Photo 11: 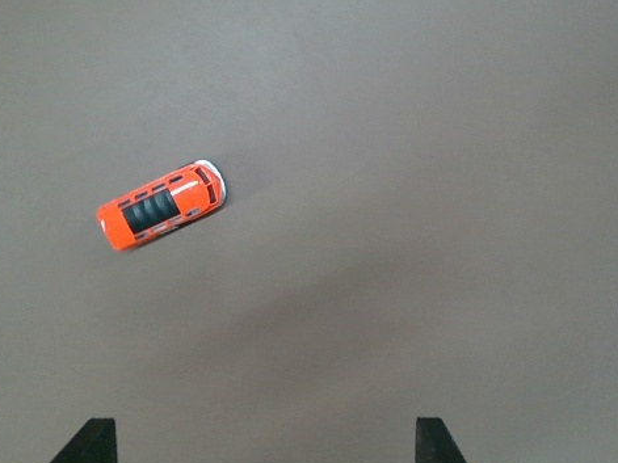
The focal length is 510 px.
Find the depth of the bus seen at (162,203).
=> approx. 0.483 m
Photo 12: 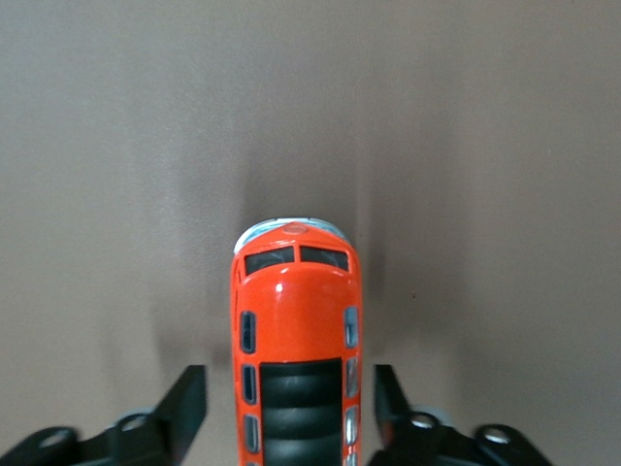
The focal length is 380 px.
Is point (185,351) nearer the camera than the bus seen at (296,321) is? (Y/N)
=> N
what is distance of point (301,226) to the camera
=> approx. 0.141 m
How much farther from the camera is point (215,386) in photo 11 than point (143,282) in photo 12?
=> 0.402 m
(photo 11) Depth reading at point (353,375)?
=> approx. 0.576 m
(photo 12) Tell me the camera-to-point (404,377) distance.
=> approx. 0.186 m
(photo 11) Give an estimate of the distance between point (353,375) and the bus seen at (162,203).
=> approx. 0.285 m
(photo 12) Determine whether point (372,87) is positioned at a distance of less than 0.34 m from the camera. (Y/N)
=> Y
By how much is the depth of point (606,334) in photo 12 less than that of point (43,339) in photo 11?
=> 0.356 m
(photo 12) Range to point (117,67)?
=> approx. 0.156 m
